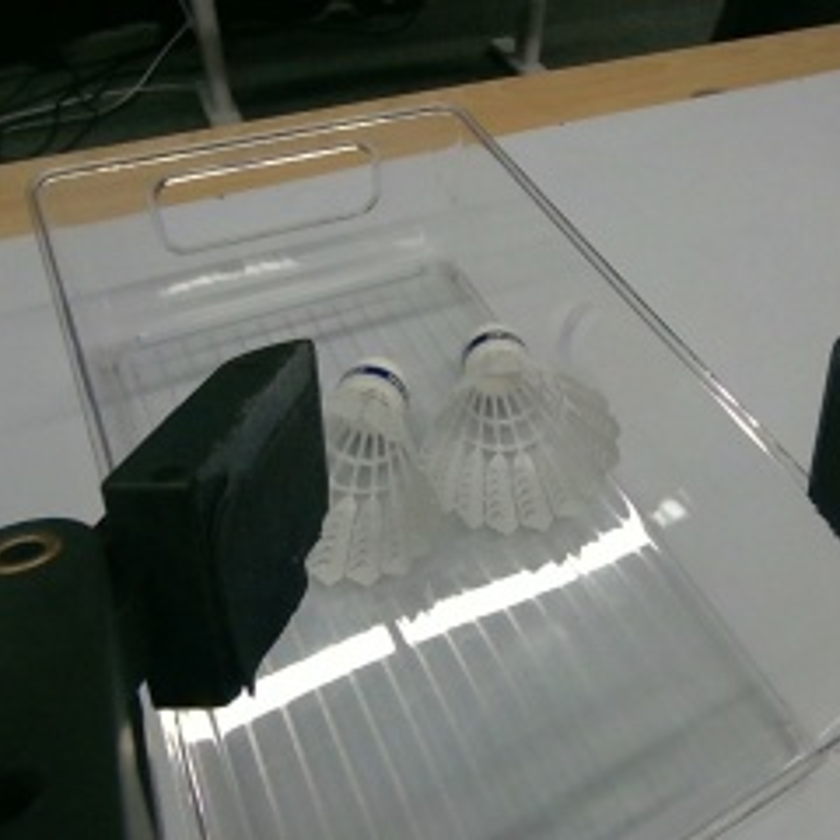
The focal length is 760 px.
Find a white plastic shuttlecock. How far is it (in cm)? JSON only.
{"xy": [519, 453], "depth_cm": 27.6}
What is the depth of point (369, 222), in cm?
37.3
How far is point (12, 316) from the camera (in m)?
0.308
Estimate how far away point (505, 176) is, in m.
0.282
